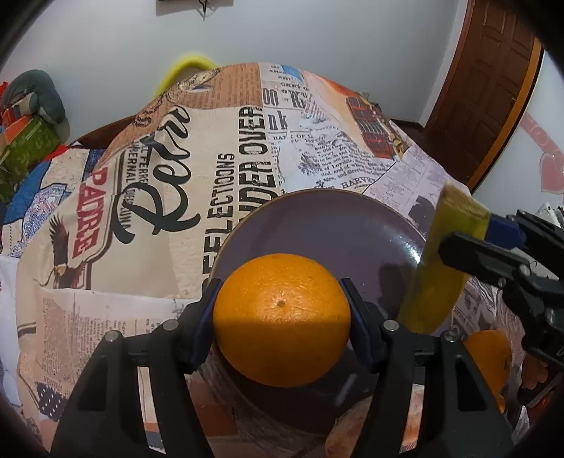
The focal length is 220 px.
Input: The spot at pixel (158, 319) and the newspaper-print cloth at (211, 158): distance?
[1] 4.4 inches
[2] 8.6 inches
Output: 2
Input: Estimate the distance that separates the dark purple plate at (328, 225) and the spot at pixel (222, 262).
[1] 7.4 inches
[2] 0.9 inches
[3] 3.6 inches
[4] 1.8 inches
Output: 3
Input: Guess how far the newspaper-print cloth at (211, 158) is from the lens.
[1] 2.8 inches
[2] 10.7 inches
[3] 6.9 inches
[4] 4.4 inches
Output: 2
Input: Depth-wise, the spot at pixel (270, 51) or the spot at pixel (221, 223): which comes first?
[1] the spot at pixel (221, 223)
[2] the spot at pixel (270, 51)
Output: 1
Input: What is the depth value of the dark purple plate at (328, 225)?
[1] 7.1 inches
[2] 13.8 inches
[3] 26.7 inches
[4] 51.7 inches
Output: 1
